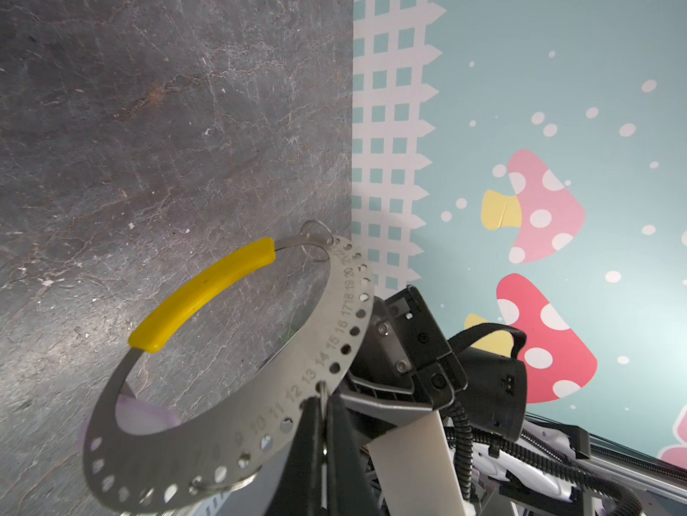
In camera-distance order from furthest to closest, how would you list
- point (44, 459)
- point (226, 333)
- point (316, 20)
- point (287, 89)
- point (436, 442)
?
point (316, 20) > point (287, 89) > point (226, 333) > point (44, 459) > point (436, 442)

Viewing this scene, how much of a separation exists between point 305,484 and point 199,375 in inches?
11.88

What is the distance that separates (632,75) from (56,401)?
30.35 inches

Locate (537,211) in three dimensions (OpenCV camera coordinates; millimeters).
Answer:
(353, -81, 556)

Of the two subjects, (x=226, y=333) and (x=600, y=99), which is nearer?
(x=226, y=333)

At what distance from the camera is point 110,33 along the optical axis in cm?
19.0

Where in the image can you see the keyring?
[333, 340]

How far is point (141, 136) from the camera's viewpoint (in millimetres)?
219

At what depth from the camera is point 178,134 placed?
249mm

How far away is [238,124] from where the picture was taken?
312 mm

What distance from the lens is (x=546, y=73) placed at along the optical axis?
49.0cm

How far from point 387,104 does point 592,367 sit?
632 millimetres

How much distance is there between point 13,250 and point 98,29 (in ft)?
0.491

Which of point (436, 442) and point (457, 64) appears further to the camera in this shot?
point (457, 64)

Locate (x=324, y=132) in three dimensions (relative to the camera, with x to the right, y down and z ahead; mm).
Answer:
(-34, -205, 495)

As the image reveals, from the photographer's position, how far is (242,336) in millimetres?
371

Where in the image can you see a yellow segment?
[203, 293]

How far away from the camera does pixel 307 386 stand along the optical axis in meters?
0.105

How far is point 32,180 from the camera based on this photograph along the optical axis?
16.5cm
